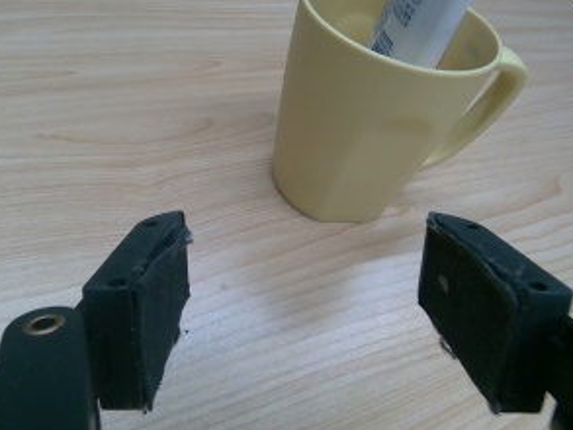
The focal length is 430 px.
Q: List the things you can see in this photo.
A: A mug, a white item with printed text inside it, a light tabletop and two black gripper fingers.
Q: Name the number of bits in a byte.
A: Eight bits
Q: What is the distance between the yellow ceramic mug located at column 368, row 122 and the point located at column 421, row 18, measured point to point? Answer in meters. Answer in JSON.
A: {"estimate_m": 0.042}
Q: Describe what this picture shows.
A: A pale yellow mug holding a white printed object stands on a light wood-grain surface, with a robot gripper's two black fingers in the foreground.
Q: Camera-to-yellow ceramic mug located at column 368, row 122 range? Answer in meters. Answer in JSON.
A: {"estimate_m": 0.172}
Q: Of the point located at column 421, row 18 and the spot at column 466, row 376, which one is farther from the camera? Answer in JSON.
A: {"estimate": "spot at column 466, row 376"}
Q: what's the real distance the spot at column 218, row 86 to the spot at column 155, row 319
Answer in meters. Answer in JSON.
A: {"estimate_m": 0.238}
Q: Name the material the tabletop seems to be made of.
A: Wood or wood-look laminate
